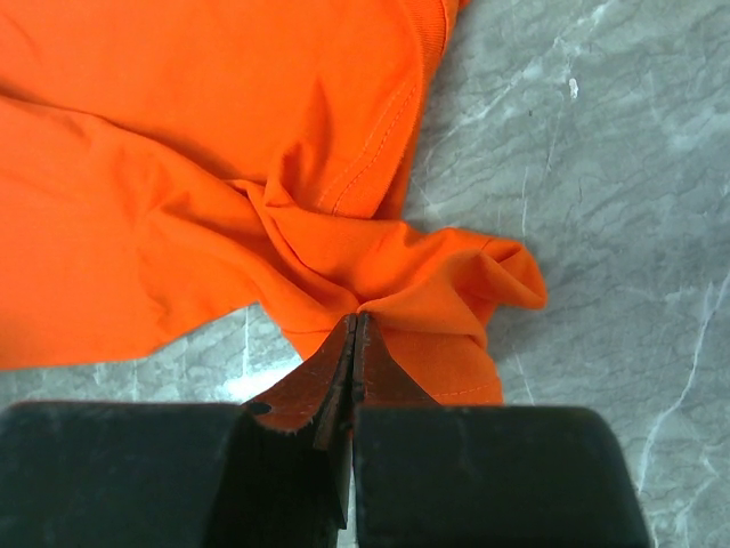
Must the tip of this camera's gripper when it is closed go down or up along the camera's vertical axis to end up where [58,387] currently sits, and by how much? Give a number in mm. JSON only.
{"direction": "down", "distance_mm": 60}

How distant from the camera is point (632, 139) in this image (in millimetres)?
200

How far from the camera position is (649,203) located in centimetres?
20.2

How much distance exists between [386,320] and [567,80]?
0.14 m

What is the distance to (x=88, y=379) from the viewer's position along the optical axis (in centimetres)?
29.3

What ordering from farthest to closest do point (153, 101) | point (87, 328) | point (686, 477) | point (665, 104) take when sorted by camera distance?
1. point (87, 328)
2. point (153, 101)
3. point (686, 477)
4. point (665, 104)

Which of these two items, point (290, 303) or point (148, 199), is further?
point (148, 199)

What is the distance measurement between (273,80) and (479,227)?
13.1 centimetres

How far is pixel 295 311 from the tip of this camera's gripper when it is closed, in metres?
0.06

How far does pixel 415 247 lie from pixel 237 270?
9.9 cm

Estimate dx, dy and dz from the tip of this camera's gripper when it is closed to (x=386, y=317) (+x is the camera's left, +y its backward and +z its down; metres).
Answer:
(-0.010, -0.017, -0.001)

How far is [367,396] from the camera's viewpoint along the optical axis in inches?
3.25

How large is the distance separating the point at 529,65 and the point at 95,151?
23.8 cm

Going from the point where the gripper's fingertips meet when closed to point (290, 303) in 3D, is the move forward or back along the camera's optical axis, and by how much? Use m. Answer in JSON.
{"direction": "forward", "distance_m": 0.055}

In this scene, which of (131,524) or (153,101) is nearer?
(131,524)

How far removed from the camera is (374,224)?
0.21 m

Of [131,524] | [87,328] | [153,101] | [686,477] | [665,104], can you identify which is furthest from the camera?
[87,328]

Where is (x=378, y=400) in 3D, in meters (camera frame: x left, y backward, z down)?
(-0.001, -0.080, 0.023)

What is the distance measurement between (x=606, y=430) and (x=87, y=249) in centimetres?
30.8

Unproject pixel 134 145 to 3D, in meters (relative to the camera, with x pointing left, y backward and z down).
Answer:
(0.134, -0.248, -0.070)

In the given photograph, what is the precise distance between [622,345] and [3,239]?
14.59 inches

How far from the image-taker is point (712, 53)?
18.9 centimetres

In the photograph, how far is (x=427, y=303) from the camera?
170mm

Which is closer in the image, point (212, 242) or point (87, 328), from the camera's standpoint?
point (212, 242)

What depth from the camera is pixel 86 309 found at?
28.1cm

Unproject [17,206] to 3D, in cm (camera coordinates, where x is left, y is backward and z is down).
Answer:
(22.4, -27.8, -4.1)

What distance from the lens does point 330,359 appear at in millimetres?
105
